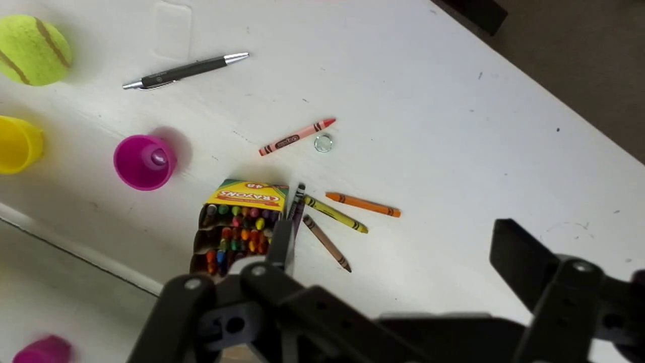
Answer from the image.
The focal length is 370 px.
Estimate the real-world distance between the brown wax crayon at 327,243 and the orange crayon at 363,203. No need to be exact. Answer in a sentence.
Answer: Between the brown wax crayon at 327,243 and the orange crayon at 363,203, the distance is 66 mm.
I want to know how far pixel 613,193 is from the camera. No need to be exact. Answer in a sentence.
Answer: From the lens, pixel 613,193 is about 447 mm away.
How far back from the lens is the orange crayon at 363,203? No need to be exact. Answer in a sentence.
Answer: The orange crayon at 363,203 lies at roughly 433 mm from the camera.
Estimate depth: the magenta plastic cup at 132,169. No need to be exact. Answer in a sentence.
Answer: In this image, the depth of the magenta plastic cup at 132,169 is roughly 399 mm.
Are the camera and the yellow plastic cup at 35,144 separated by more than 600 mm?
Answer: No.
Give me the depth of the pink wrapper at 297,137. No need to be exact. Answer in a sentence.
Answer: Along the camera's viewing axis, the pink wrapper at 297,137 is 410 mm out.
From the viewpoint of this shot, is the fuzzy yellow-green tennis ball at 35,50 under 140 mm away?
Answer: No.
